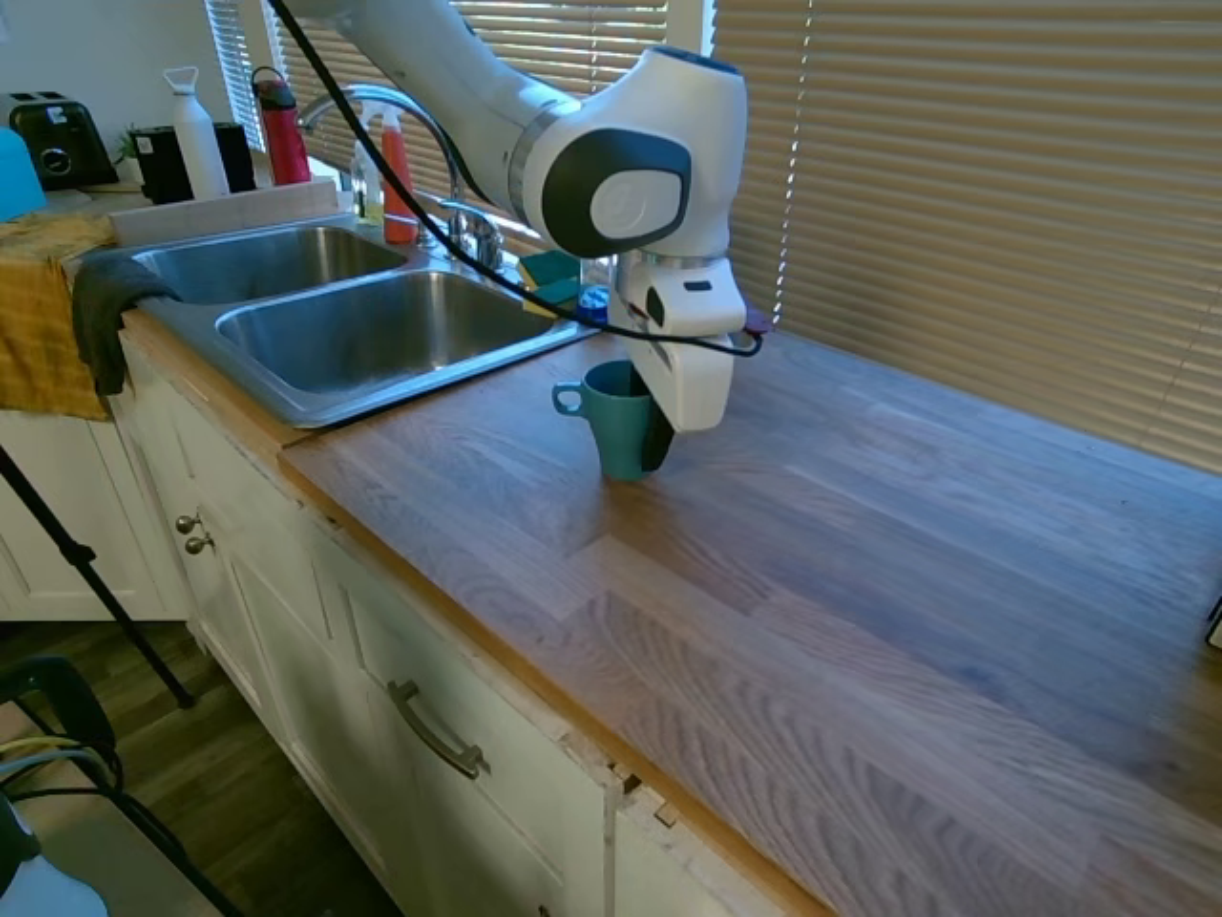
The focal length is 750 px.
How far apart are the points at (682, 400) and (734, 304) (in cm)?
7.8
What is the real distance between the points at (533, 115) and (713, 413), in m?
0.242
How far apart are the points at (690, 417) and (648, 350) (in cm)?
8.3
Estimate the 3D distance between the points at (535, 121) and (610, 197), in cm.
7.1
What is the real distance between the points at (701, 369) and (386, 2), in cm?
30.3
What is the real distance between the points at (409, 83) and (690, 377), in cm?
27.1
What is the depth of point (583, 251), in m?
0.495
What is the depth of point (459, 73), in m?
0.504
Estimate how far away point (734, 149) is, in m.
0.518
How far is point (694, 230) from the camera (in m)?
0.542
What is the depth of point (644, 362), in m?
0.631
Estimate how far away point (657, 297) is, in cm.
54.4
